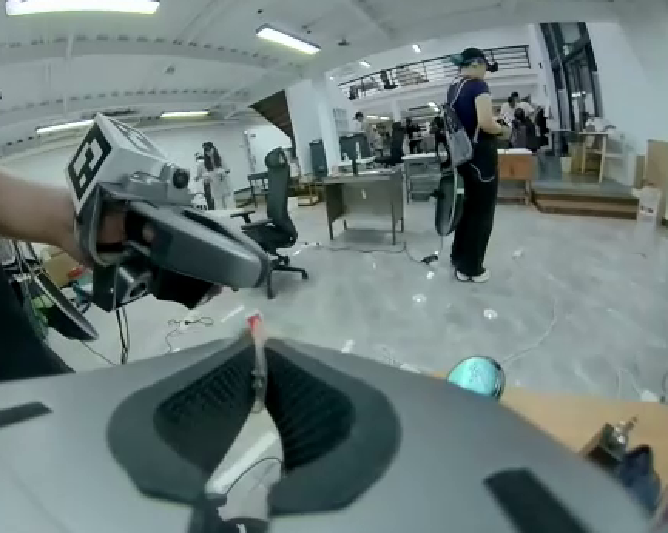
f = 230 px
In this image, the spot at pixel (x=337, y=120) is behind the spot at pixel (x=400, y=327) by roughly 2.7 m.
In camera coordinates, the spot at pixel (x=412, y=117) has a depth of 3.9 m.
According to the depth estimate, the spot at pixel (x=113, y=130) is 0.1 m from the camera.
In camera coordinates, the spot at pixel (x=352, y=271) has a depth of 2.2 m.
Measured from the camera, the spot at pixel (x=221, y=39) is 1.9 m away.
